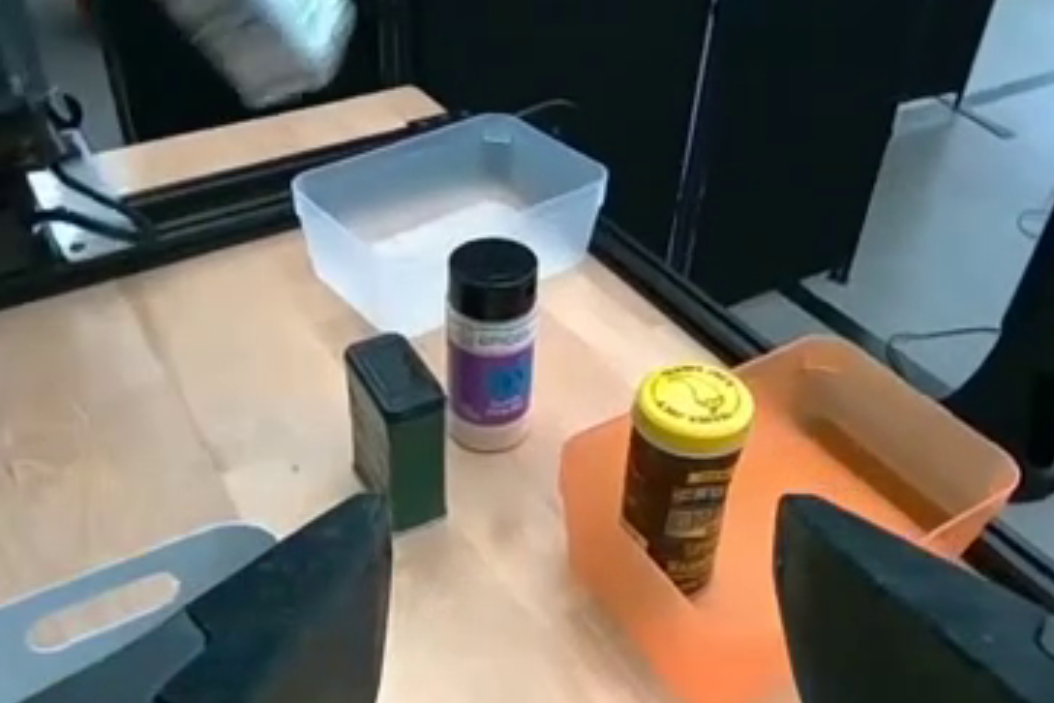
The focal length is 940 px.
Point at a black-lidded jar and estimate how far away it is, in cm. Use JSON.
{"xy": [492, 262], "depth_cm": 46.5}
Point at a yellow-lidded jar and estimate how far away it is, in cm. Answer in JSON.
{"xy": [692, 416], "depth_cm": 38.3}
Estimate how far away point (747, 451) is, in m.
0.52
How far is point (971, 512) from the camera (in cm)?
40.2
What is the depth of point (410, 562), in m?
0.46
